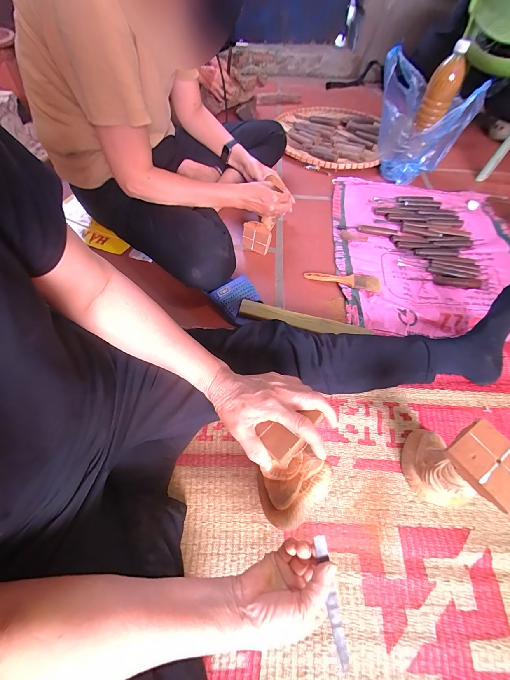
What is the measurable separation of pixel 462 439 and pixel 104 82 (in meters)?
0.72

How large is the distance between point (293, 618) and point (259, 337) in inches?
13.12

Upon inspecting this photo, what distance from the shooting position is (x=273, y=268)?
2.374 ft

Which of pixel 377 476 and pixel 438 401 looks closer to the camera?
pixel 377 476

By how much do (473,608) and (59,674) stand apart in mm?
481

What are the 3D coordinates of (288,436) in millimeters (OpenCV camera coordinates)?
(38, 111, 330)

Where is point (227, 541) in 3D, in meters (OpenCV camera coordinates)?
(-0.041, 0.295, 0.418)

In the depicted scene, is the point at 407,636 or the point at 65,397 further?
the point at 407,636

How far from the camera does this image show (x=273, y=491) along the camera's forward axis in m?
0.40

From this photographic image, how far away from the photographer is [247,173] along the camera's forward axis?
75.2cm

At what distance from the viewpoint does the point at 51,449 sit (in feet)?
0.85

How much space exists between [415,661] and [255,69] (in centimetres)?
191.8

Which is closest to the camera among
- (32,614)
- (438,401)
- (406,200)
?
(32,614)

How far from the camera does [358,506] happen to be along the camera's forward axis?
444 millimetres

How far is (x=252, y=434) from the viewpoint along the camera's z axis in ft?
1.06

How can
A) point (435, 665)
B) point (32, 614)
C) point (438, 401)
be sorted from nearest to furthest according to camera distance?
point (32, 614)
point (435, 665)
point (438, 401)

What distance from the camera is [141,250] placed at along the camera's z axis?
690 millimetres

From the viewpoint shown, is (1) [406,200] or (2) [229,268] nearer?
(2) [229,268]

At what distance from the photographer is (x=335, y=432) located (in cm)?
50.6

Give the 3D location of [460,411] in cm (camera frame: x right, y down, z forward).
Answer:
(36.9, 12.9, 51.3)

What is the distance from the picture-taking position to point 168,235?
1.833 ft

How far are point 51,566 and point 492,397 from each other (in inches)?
27.80

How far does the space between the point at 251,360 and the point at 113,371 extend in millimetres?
194
